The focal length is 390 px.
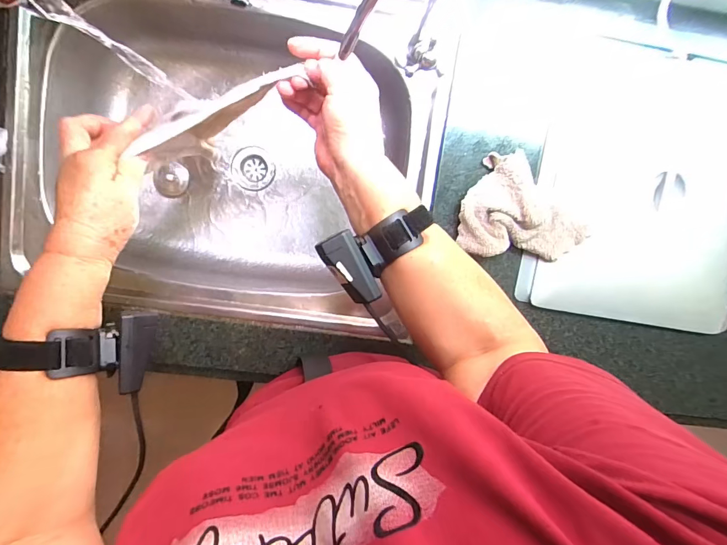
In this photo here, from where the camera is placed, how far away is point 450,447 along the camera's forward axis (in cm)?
20.7

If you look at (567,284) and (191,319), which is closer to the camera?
(191,319)

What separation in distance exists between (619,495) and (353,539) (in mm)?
121

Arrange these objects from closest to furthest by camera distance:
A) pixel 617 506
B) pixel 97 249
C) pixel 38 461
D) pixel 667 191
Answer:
pixel 617 506 < pixel 38 461 < pixel 97 249 < pixel 667 191

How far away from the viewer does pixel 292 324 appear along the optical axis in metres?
0.482

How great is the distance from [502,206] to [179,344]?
41.7cm

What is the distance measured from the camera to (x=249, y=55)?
0.541m

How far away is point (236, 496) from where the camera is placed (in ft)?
0.779

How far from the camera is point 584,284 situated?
1.804 feet

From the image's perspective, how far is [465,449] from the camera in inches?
7.91

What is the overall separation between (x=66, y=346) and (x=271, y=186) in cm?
35.8

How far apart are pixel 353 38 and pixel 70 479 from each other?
367 mm

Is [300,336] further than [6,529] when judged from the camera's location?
Yes

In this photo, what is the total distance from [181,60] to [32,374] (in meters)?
0.439

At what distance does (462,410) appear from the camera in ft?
0.749

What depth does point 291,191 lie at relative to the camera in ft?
1.928

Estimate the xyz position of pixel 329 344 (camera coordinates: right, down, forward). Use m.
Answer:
(-0.042, 0.089, 0.483)

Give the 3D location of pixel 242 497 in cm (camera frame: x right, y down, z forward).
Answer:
(-7.4, 13.7, 23.7)

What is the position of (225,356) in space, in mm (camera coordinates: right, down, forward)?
(-169, 102, 478)

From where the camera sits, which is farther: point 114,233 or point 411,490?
point 114,233

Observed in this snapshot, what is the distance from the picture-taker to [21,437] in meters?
0.262

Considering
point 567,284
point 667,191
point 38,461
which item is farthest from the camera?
point 567,284

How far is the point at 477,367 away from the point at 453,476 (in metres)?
0.120
